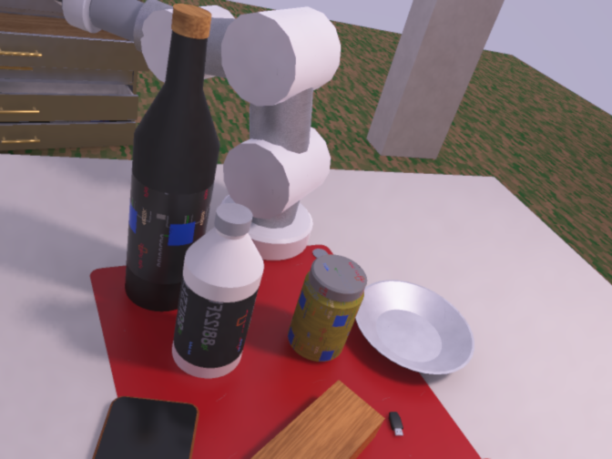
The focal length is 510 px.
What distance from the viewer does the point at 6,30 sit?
183.9 cm

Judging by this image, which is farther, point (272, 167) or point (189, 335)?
point (272, 167)

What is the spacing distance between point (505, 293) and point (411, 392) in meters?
0.273

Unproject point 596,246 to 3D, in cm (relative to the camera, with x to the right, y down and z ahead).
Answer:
(146.4, 8.5, 253.1)

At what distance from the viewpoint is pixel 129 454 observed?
416 mm

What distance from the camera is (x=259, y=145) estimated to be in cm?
59.0

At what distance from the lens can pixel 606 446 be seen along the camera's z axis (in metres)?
0.546

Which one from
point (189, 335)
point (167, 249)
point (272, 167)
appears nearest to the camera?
point (189, 335)

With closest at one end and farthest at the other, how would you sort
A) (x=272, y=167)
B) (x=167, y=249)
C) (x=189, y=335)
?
(x=189, y=335), (x=167, y=249), (x=272, y=167)

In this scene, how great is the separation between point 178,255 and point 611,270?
2440mm

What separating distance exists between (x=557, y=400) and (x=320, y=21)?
0.514 meters

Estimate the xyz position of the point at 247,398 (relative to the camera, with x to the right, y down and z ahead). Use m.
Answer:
(-0.056, 0.160, 0.493)

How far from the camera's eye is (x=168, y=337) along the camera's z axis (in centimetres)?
52.9

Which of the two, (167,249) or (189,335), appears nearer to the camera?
(189,335)

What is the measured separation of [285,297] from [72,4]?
1.578 feet

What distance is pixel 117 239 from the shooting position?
0.632m

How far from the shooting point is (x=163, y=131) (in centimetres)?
44.5

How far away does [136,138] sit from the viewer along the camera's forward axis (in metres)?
0.459

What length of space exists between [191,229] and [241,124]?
2230 mm

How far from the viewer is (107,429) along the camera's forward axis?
0.429 m

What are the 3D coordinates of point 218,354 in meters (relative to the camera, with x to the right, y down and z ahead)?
(-0.081, 0.116, 0.483)

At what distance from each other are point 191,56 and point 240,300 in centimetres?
20.7
